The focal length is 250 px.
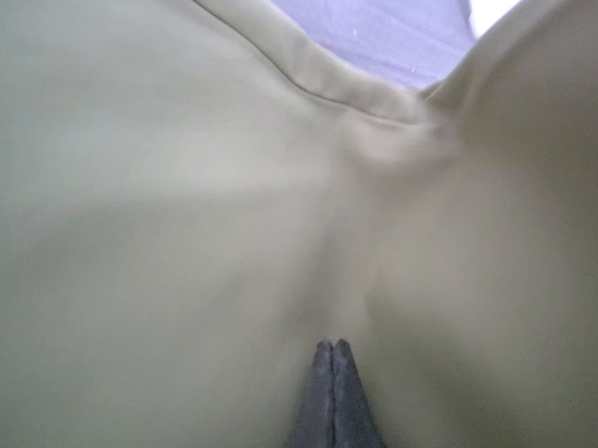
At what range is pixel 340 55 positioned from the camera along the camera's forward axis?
0.135m

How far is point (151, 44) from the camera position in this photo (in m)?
0.092

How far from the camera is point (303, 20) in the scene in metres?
0.125

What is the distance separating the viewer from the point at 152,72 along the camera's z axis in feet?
0.299

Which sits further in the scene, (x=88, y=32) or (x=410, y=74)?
(x=410, y=74)

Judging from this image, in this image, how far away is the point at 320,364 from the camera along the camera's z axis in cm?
8.0

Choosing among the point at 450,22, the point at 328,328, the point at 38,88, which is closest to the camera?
the point at 38,88

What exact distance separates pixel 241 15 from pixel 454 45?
0.196 metres

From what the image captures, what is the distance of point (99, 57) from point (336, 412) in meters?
0.120

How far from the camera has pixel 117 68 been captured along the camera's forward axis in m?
0.088

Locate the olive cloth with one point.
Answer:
(157,195)

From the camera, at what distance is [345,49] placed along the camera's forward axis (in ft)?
0.451

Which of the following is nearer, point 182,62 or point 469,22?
point 182,62

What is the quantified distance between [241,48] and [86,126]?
0.059 metres

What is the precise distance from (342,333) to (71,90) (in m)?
0.126

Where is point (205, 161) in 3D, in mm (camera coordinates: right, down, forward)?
(-33, -22, 95)

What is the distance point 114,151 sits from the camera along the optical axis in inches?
3.46

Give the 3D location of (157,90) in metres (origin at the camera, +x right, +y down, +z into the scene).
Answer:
(-0.048, -0.043, 0.092)
